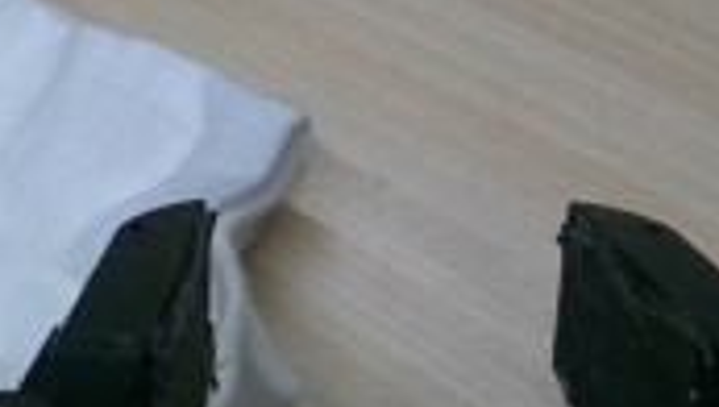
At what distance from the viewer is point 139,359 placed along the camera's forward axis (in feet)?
0.23

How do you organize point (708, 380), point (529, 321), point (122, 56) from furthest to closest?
point (122, 56) > point (529, 321) > point (708, 380)

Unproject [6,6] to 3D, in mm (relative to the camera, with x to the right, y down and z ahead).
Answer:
(-75, -42, 188)

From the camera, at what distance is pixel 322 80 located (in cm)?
18.1

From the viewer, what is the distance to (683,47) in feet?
0.59

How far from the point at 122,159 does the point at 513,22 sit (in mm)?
83

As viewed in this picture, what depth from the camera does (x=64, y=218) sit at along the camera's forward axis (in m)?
0.16

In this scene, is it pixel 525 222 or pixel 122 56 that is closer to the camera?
pixel 525 222

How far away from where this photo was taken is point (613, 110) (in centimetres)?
17.3

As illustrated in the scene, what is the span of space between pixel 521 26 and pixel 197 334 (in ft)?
0.40

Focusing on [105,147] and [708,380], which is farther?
[105,147]

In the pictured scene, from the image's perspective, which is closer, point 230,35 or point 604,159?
point 604,159

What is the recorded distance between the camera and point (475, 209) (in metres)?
0.16

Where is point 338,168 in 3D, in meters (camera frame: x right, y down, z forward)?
(-0.004, -0.007, 0.168)

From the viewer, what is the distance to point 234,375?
0.428ft

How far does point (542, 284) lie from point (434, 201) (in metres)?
0.02

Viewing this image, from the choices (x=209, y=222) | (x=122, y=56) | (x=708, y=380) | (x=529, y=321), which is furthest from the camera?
(x=122, y=56)

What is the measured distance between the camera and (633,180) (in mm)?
163

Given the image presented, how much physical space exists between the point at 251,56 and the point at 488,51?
48mm

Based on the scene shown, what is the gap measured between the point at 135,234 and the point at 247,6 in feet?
0.38

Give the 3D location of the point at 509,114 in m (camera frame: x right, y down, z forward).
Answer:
(0.028, -0.017, 0.173)

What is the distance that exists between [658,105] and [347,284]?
6.9 centimetres

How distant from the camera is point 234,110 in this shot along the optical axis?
0.547ft
